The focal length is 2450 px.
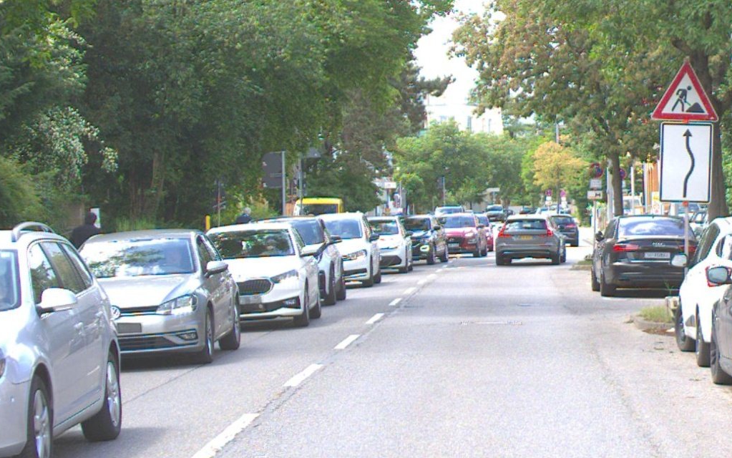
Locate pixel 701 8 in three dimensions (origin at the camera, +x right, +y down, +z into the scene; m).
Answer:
(3.93, -2.57, 28.65)

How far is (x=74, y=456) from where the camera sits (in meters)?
14.5

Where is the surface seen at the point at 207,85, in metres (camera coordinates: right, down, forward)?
(-4.02, -3.61, 62.45)

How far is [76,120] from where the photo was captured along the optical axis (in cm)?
5659

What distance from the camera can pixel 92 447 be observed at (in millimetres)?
16473

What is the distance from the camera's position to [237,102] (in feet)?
218

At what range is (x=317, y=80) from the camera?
70569 mm

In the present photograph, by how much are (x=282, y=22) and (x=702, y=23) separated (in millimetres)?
34040

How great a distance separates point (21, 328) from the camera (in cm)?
1412

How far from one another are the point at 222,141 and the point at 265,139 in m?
3.76

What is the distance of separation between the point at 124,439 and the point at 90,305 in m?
2.00

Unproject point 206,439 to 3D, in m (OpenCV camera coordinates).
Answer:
(-1.07, 1.41, 16.61)

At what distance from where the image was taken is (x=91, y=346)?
15.3 meters

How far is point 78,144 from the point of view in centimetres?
5568

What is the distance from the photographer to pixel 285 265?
3338cm
